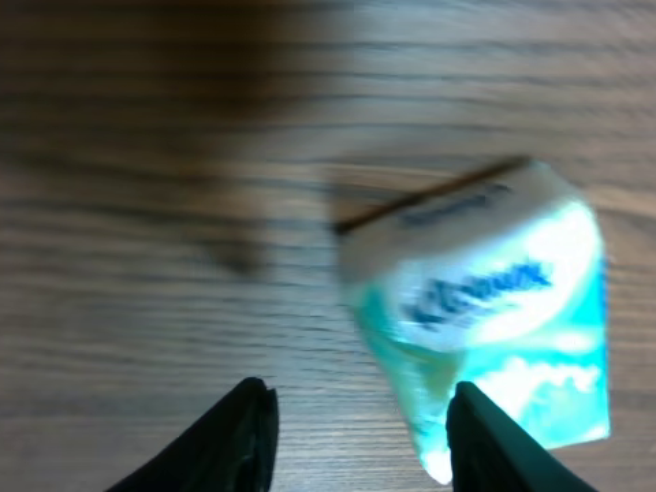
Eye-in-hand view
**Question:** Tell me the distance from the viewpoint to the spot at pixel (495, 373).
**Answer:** About 3.9 inches

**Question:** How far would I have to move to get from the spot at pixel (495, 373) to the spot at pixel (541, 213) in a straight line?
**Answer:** About 1.5 inches

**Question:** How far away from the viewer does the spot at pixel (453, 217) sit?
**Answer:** About 3.8 inches

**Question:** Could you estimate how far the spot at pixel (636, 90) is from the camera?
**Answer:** About 3.7 inches

